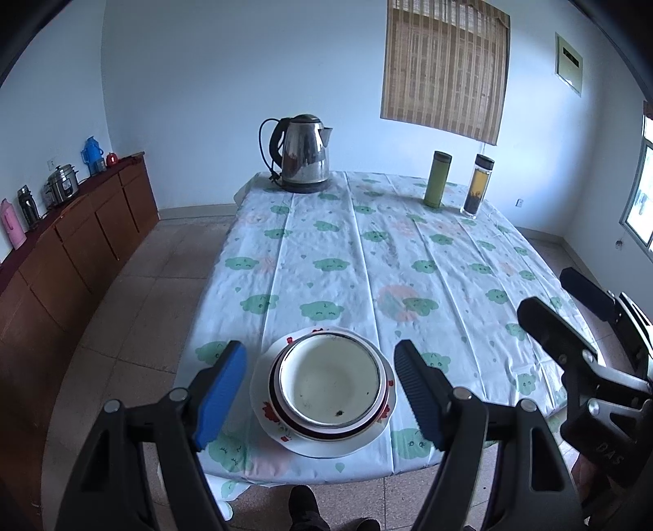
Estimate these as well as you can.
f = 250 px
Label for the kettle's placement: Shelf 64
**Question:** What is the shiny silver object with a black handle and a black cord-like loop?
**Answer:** An electric kettle.

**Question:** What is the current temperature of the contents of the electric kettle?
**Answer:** The photo cannot show that.

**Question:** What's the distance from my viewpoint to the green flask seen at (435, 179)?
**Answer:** 2.2 ft

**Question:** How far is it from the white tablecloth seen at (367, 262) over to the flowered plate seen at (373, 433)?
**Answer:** 1.2 ft

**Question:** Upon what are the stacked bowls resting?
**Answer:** A white plate.

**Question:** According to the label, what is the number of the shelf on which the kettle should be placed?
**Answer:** The kettle should be placed on shelf 64.

